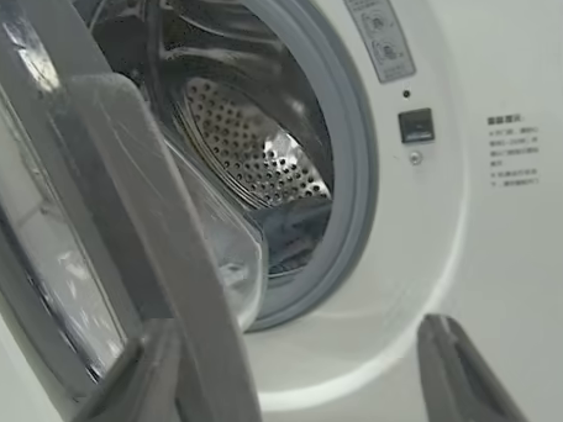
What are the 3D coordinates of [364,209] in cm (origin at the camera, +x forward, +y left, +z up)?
(45.4, -6.1, 0.1)

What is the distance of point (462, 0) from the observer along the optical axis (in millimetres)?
355

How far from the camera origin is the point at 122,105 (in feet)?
0.644

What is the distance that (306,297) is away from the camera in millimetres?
516

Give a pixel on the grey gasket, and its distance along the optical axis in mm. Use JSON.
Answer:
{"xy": [353, 115], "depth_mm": 424}

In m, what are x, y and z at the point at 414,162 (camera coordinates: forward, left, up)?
(0.424, -0.091, 0.033)

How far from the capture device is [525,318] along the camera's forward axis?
423 millimetres

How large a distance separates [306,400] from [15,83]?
42.9 cm

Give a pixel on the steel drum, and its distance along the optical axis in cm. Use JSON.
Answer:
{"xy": [242, 126], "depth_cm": 88.3}

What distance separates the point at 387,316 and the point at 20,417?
0.883 meters

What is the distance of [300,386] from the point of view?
558mm

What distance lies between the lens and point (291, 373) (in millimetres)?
559

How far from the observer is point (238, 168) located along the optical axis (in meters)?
0.923

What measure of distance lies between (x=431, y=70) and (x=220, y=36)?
0.472 meters

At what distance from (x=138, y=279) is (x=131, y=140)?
0.145 ft

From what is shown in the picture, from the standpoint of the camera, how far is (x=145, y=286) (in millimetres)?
194

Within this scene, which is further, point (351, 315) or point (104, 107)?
point (351, 315)

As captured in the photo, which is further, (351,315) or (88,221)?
(351,315)
